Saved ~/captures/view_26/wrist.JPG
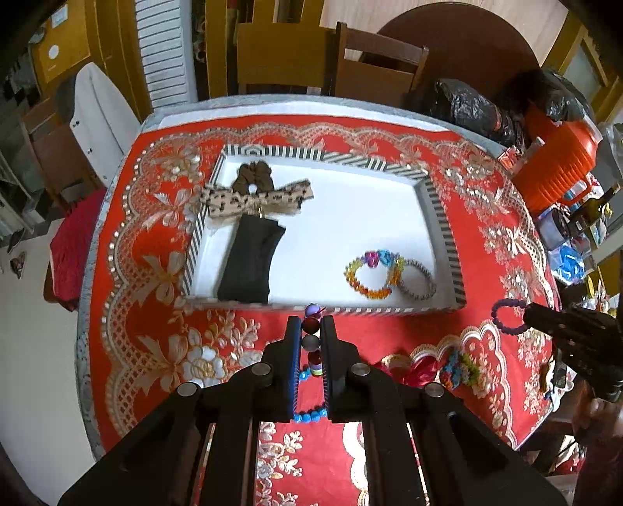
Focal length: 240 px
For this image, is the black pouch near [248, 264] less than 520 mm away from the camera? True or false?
true
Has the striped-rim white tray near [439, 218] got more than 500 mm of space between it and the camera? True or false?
false
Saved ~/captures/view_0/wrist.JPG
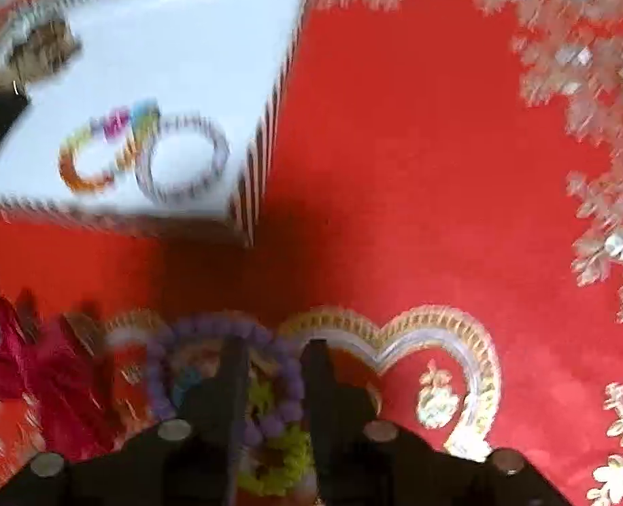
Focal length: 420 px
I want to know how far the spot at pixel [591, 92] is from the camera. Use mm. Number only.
195
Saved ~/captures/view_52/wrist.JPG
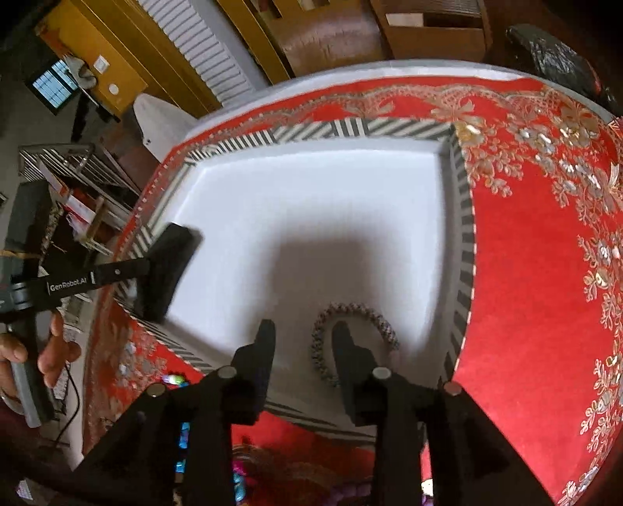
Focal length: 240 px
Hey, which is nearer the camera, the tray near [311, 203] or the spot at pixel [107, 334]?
tray near [311, 203]
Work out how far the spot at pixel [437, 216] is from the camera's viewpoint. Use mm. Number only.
152
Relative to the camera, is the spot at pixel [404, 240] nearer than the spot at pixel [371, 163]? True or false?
true
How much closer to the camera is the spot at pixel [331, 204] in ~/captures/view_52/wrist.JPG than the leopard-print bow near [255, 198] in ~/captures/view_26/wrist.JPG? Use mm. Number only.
96
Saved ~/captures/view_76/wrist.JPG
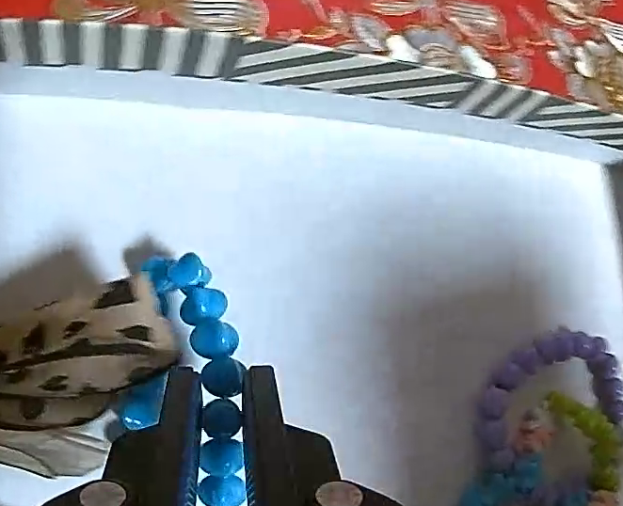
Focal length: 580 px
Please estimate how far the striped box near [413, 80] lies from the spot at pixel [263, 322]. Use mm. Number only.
80
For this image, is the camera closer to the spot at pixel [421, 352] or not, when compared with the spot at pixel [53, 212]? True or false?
false
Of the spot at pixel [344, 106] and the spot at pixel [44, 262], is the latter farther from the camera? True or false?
false
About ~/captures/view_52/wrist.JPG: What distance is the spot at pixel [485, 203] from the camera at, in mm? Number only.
141
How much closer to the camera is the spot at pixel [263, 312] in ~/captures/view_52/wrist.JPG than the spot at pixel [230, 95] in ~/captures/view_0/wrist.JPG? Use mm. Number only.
54
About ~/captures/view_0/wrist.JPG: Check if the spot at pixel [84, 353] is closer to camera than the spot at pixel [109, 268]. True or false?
true
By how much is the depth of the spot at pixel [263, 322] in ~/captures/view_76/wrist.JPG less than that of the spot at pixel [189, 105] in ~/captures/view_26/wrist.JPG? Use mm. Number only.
248
